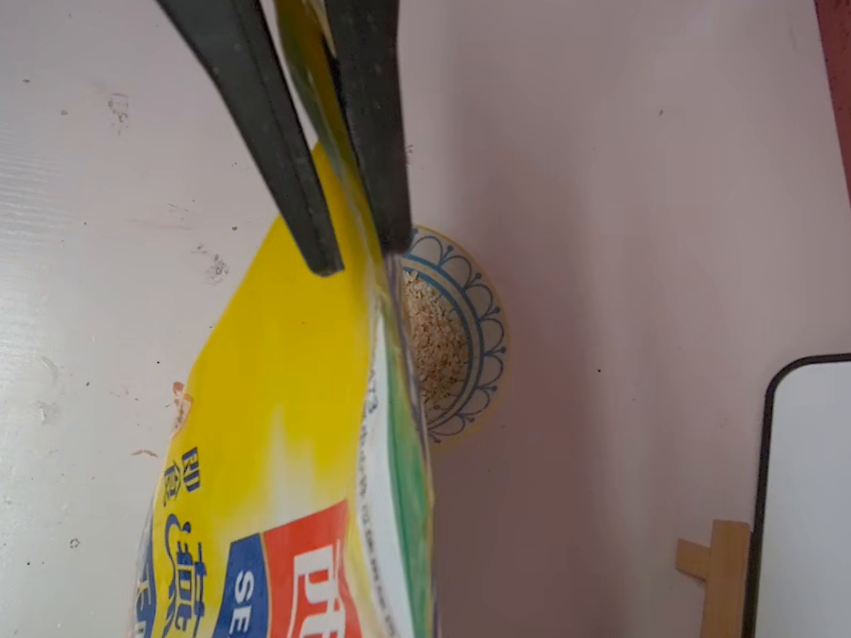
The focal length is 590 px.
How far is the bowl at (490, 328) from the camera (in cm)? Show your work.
True size: about 10.4 cm
Opposite edges: (433, 230), (477, 421)
Size in pixels = sqrt((477 - 433)^2 + (421 - 230)^2) = 196 px
Depth = focal length * true size / size in pixels = 590 * 10.4 / 196 = 31.3 cm
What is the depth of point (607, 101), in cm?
47.4
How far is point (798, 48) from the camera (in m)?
0.568
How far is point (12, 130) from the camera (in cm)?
33.3
